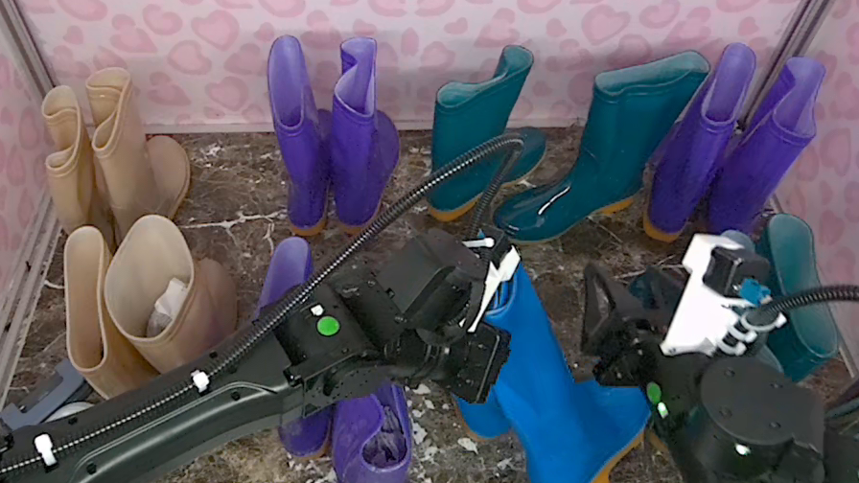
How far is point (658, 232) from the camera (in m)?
1.074
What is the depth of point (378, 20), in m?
1.114
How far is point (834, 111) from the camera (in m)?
1.071
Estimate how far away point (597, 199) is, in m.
1.053
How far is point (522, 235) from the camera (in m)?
1.056
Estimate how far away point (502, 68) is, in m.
0.939
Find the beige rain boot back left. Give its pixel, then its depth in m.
(60, 107), 0.901 m
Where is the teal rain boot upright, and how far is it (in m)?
(638, 104), 0.912 m
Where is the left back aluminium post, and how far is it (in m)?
(18, 78), 1.134 m
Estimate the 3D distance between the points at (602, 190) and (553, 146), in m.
0.184
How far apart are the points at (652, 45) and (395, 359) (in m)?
0.819
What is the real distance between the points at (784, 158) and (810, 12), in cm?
33.3
